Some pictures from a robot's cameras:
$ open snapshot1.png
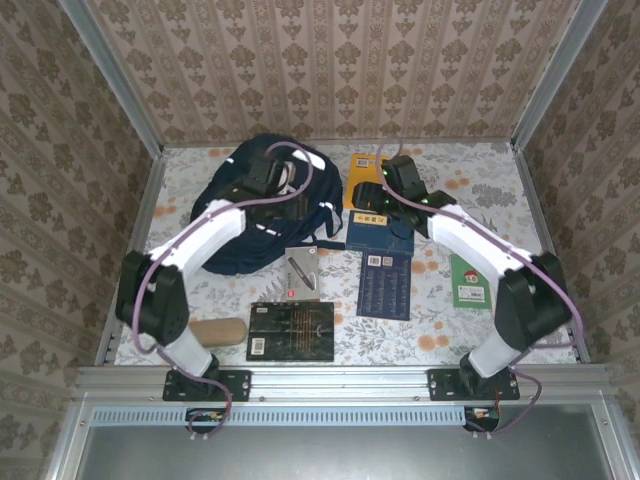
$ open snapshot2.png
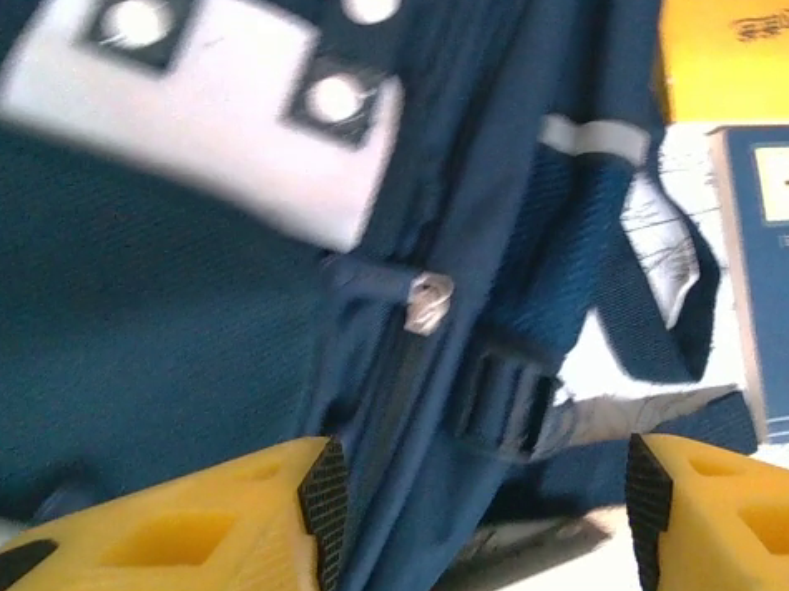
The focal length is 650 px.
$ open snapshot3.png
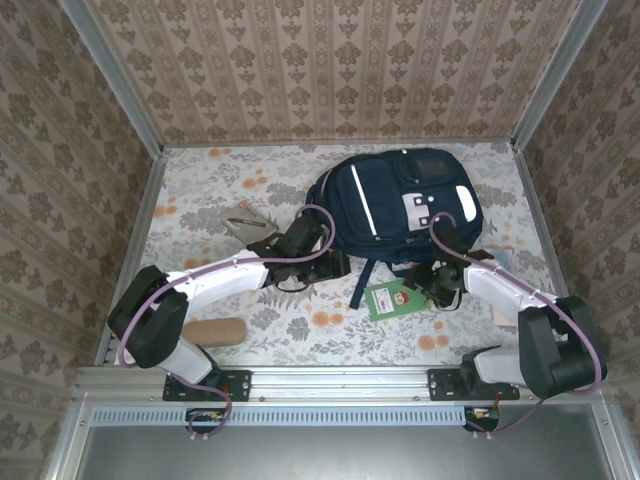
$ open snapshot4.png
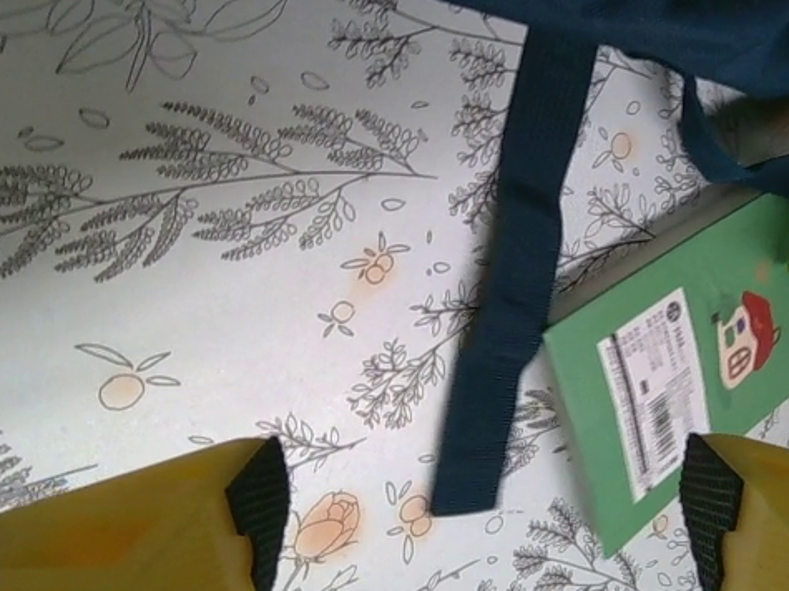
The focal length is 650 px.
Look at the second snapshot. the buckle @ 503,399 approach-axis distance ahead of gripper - 3.3 inches
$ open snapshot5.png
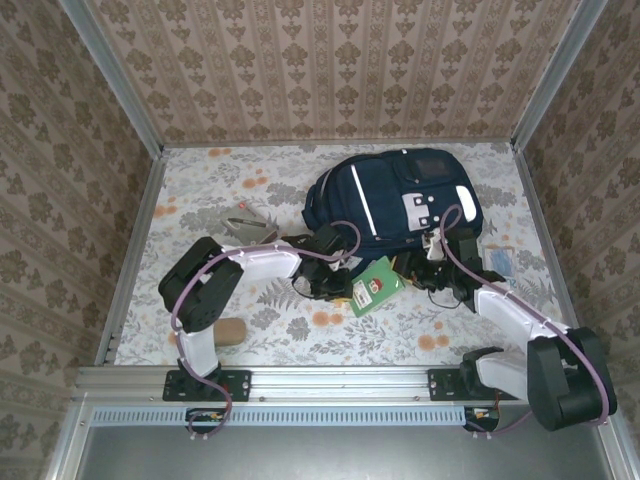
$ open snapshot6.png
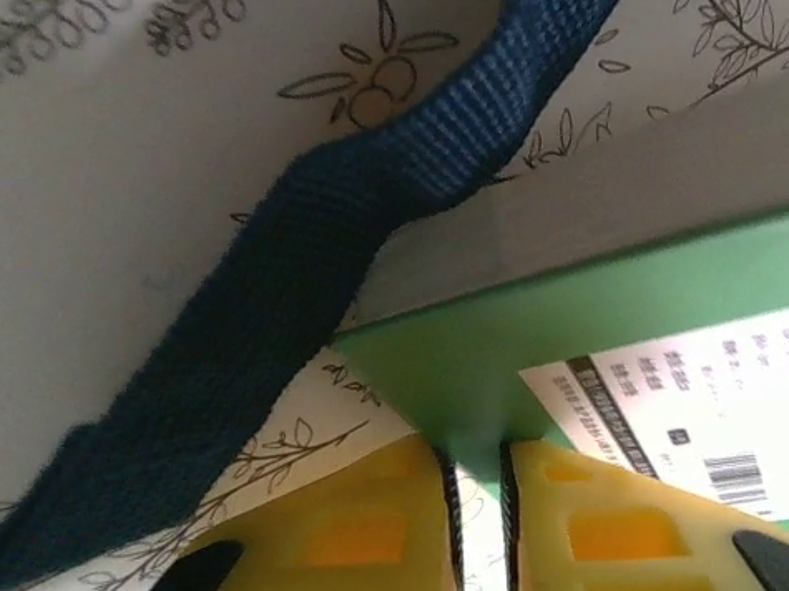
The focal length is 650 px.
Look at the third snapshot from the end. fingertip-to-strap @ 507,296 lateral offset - 0.3 inches to the right
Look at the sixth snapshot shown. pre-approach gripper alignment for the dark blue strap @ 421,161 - 0.3 inches to the left / 1.9 inches up
